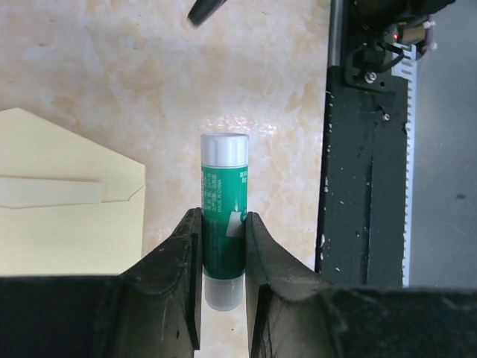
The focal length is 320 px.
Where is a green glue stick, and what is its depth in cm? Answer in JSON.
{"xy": [223, 145], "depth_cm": 12.6}
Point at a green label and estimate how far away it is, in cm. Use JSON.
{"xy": [223, 180], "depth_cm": 12.8}
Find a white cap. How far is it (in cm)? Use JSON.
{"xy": [223, 290], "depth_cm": 13.4}
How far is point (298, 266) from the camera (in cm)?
8.4
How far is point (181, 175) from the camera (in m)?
0.324
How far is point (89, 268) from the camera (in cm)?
29.2
